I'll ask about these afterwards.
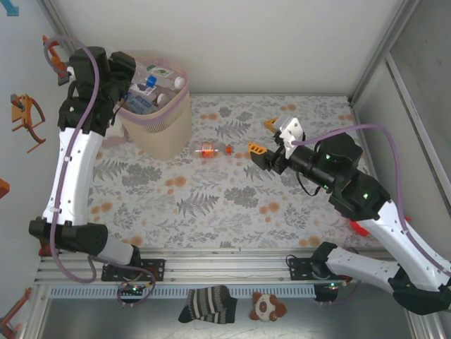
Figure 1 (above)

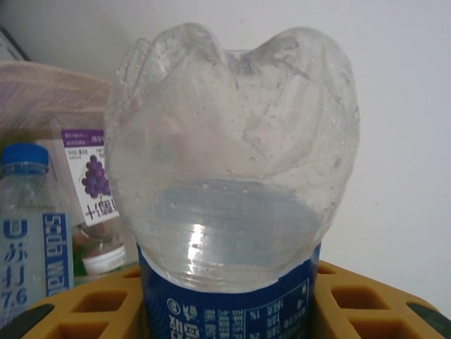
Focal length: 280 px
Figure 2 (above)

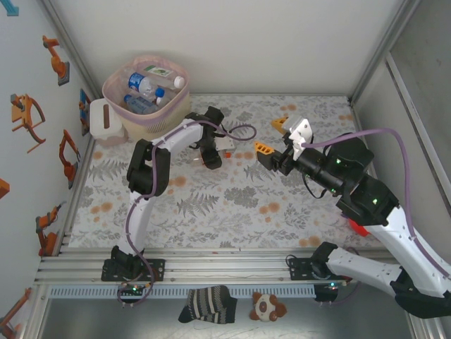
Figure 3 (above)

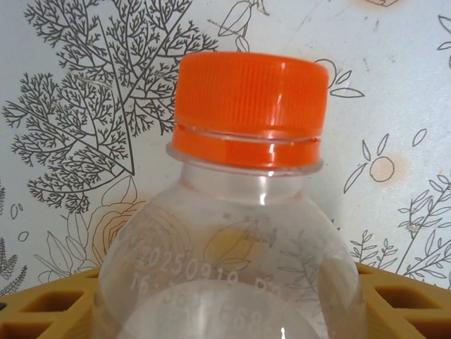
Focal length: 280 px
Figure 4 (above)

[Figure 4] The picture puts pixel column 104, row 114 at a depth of 9.1 centimeters.
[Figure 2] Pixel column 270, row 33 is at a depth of 40.6 centimeters.
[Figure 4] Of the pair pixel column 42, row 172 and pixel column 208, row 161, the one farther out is pixel column 42, row 172.
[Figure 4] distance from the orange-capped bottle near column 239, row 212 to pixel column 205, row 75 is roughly 3.5 centimeters
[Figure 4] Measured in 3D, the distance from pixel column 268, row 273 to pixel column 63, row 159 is 7.8 centimeters.
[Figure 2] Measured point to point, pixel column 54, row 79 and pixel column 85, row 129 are 6.4 centimeters apart.
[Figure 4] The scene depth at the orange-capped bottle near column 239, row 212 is 7.4 centimeters.
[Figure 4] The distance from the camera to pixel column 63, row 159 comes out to 9.6 centimeters.
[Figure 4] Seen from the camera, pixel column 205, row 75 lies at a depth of 6.6 centimeters.
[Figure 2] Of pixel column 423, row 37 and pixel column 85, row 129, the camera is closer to pixel column 85, row 129.
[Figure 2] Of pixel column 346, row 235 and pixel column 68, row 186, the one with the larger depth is pixel column 346, row 235.
